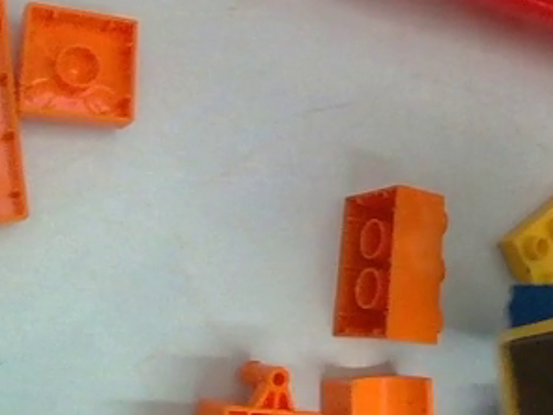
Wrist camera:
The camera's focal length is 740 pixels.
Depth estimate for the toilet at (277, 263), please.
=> This photo doesn't show any toilet.
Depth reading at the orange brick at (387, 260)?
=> Its depth is about 241 mm.
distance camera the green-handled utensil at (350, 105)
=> I don't see the green-handled utensil anywhere in the frame.
